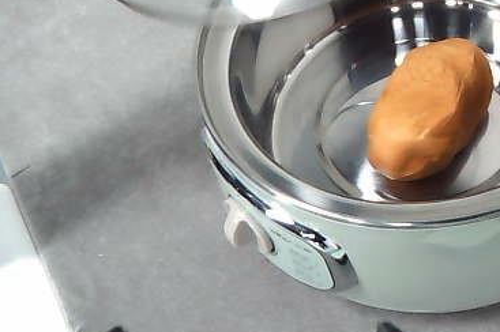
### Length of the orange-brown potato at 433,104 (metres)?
Judging from the image, the orange-brown potato at 433,104 is about 0.089 m long.

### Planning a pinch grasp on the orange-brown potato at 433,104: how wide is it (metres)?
To grasp the orange-brown potato at 433,104, the gripper must open about 0.056 m.

